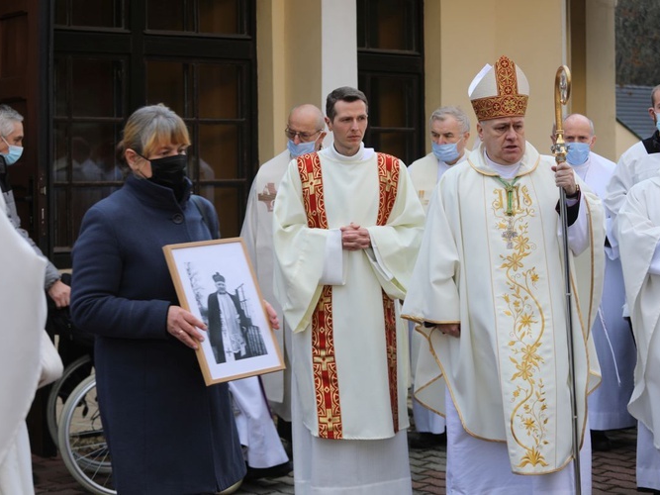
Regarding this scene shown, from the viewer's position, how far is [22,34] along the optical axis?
22.8 ft

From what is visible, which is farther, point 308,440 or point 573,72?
point 573,72

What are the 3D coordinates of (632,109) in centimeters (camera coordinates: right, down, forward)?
(529, -241, 2111)

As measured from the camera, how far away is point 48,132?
676cm

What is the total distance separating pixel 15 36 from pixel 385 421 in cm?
321

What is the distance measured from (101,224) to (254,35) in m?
5.49

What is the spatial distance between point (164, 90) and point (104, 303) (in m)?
5.20

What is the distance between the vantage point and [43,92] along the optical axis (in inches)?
266

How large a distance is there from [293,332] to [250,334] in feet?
5.38

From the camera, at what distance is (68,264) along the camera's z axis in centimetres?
862

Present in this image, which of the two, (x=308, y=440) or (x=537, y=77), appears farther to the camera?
(x=537, y=77)

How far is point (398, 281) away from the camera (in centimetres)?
581

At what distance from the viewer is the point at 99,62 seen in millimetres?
8806

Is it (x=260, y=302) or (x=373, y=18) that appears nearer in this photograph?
(x=260, y=302)

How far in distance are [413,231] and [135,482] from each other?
2274 mm

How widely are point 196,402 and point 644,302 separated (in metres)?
2.84

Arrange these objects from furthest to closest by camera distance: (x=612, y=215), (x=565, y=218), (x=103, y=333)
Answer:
(x=612, y=215) → (x=565, y=218) → (x=103, y=333)

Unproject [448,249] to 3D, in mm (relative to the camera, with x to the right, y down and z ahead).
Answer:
(535, 11, 5440)

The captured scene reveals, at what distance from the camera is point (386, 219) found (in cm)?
598

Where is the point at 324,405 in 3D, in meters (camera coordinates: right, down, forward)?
(-0.03, 0.76, 5.80)

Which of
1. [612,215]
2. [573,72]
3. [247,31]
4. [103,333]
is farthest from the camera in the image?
[573,72]

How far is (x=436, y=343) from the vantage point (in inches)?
219

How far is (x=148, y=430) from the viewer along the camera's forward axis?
13.6ft
